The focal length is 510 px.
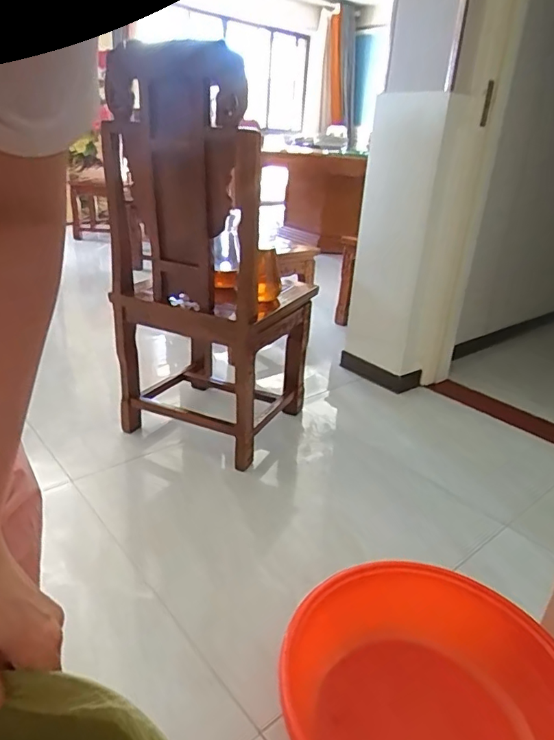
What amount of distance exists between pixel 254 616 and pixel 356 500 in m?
0.487

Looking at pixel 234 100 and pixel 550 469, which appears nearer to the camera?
pixel 234 100

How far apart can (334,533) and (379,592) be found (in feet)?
1.012

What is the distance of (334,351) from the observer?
262.4 cm

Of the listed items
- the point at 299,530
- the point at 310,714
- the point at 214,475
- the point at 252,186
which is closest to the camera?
the point at 310,714

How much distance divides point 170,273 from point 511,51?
122.2cm

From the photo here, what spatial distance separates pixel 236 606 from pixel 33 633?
82.3 centimetres

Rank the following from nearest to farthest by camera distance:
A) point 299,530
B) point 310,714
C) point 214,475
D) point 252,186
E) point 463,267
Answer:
point 310,714
point 252,186
point 299,530
point 214,475
point 463,267

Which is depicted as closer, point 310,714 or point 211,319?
point 310,714

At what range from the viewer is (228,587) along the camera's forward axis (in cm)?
108.5

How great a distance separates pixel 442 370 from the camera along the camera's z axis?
1.991 m

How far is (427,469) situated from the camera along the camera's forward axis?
1547 millimetres

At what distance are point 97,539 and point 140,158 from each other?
87.7cm

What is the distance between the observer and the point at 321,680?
34.84 inches

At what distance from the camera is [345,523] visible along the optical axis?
1.309 m

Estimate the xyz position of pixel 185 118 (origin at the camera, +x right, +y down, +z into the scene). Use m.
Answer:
(-0.198, -0.542, 1.100)

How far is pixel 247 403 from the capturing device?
1380 mm

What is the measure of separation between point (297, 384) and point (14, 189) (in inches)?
52.90

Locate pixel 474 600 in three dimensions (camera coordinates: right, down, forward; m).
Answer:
(0.362, 0.421, 0.933)

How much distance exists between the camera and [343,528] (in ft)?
4.222

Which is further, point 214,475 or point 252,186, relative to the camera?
point 214,475

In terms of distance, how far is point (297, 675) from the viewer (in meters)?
0.884

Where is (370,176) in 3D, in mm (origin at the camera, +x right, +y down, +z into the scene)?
(323, -668, 1758)
